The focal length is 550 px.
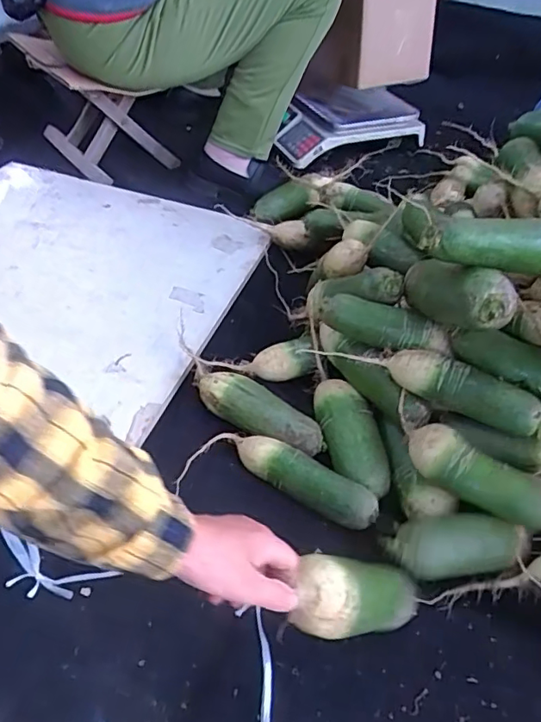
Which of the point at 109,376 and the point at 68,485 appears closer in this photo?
the point at 68,485

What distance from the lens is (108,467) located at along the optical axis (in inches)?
13.80

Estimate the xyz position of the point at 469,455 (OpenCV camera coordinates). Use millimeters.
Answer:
(211, 100, 576)

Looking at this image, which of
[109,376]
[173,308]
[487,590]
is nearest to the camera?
[487,590]

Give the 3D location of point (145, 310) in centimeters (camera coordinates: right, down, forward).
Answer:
(-19.7, -7.9, 85.9)

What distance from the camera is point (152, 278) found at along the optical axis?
923mm

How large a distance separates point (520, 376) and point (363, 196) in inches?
18.82

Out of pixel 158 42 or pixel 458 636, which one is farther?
pixel 158 42

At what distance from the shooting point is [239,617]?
0.536 meters

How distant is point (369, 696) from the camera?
49.5cm

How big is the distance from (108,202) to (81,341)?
396mm

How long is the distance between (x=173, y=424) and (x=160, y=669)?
30.5cm

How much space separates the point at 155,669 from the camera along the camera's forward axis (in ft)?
1.693

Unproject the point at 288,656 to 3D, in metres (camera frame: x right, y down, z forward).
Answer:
(0.017, 0.278, 0.514)

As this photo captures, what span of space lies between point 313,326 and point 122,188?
0.574 meters

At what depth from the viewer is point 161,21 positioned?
0.875m

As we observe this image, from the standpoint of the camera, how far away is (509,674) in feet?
1.682

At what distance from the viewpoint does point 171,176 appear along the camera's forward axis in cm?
122.5

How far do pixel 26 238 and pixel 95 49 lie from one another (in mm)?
344

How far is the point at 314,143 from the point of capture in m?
1.182

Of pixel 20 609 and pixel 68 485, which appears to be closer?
pixel 68 485

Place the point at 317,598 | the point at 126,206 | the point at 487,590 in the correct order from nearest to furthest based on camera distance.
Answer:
1. the point at 317,598
2. the point at 487,590
3. the point at 126,206

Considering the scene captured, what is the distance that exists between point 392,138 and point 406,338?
780mm
